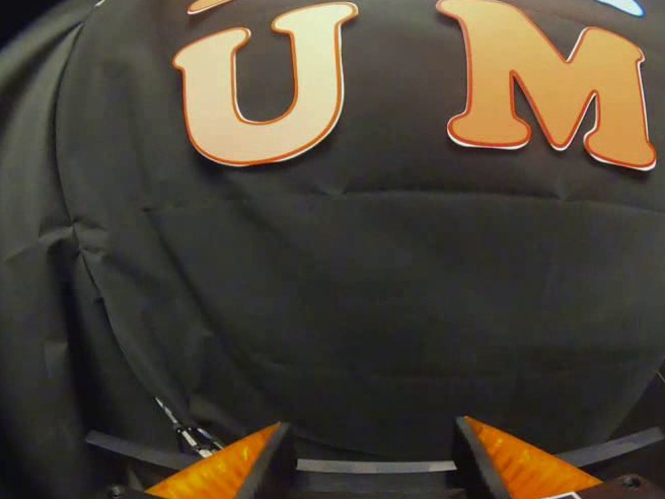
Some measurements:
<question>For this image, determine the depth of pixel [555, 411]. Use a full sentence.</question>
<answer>Along the camera's viewing axis, pixel [555, 411] is 0.540 meters out.</answer>
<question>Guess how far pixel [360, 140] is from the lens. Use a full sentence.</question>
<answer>From where the picture was taken, pixel [360, 140] is about 0.447 meters away.</answer>
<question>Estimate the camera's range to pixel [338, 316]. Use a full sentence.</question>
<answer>The camera sees pixel [338, 316] at a depth of 0.569 meters.</answer>
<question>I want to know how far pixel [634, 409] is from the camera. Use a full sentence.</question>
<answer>The photo places pixel [634, 409] at a depth of 0.479 meters.</answer>
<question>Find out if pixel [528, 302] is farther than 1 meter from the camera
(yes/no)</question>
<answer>No</answer>
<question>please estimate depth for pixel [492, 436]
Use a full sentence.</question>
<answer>Judging by eye, pixel [492, 436] is 0.104 meters from the camera.</answer>
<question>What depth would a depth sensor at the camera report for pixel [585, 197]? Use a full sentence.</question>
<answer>The camera's distance to pixel [585, 197] comes out to 0.392 meters.</answer>
